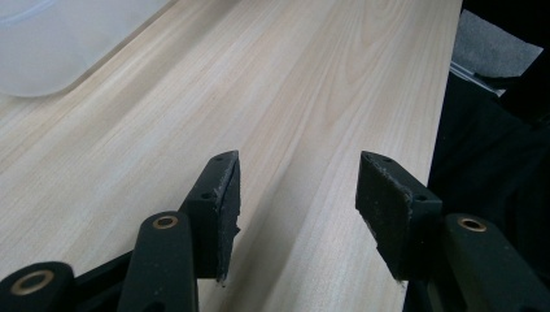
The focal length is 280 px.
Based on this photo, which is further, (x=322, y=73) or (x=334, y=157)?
(x=322, y=73)

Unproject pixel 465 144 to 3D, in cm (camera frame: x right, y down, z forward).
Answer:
(19.9, -1.2, 29.3)

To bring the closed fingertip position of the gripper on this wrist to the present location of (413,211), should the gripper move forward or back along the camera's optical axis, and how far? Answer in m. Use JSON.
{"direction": "back", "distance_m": 0.043}

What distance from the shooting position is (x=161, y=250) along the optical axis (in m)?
0.058

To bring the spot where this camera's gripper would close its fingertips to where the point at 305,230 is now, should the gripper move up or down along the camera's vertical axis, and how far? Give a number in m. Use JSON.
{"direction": "down", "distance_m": 0.030}

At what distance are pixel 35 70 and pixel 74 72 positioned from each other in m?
0.018

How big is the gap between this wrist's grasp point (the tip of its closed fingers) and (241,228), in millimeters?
42

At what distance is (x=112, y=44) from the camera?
15.0 cm

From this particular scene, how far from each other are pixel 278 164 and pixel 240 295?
6.6 centimetres

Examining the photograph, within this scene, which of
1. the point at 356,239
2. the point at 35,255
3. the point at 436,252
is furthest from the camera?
the point at 356,239

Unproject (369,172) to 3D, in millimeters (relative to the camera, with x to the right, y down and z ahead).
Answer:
(31, 5, 92)

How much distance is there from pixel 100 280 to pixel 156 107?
108 mm

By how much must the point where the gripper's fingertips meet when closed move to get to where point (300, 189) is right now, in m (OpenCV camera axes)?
(0.004, 0.010, 0.036)

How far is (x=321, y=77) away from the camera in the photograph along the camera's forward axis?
0.612ft

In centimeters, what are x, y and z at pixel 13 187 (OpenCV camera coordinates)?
(-11.3, 1.4, 12.0)

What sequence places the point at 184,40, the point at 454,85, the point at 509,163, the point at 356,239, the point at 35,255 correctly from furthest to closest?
the point at 454,85, the point at 509,163, the point at 184,40, the point at 356,239, the point at 35,255

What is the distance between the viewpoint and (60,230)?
11.8 centimetres

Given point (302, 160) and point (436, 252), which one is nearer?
point (436, 252)

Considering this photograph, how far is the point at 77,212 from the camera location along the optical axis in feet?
0.400

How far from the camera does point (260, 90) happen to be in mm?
171

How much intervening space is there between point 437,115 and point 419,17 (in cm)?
10.3

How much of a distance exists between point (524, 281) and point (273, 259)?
0.096 m

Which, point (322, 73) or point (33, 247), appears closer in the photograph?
point (33, 247)

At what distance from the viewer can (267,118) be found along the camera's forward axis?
0.164 metres

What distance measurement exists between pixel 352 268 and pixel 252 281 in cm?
4.9

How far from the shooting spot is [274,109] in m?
0.167

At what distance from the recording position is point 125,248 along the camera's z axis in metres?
0.120
